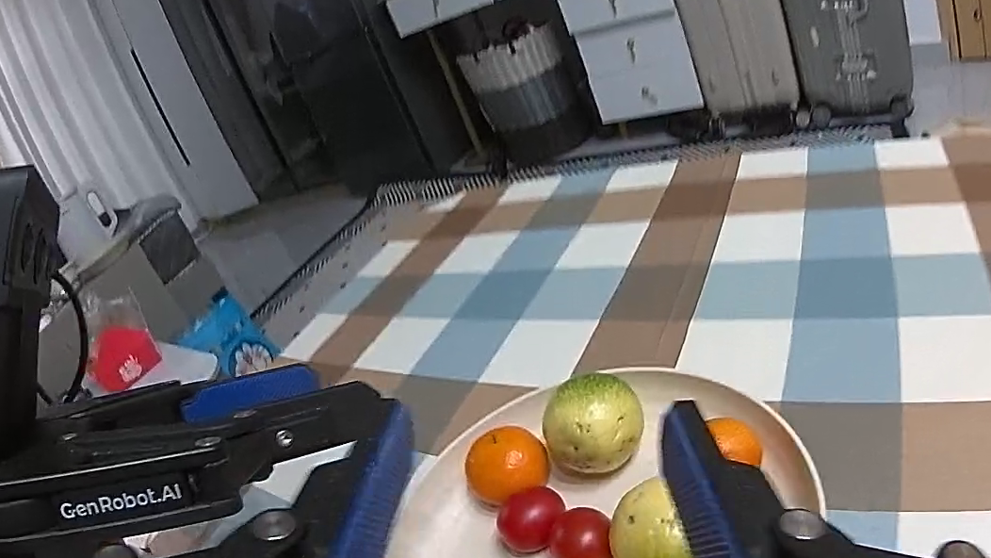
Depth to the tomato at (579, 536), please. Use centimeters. 22.1 centimeters
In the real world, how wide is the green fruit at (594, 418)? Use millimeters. 47 millimeters
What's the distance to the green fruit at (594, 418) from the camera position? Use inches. 10.1 inches
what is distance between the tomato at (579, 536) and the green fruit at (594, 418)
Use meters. 0.056 meters
